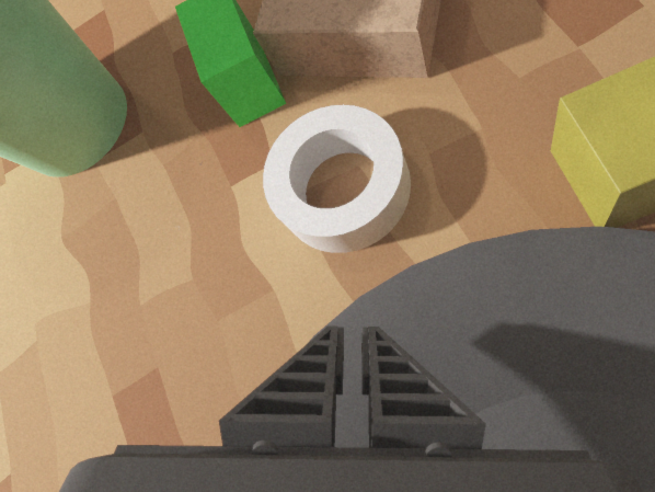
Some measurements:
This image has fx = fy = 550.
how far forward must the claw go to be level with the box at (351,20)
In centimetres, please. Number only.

9.5

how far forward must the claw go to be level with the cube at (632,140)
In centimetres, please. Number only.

2.8

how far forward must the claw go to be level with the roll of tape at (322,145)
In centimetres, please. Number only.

7.9

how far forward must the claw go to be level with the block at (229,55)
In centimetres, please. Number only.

9.2

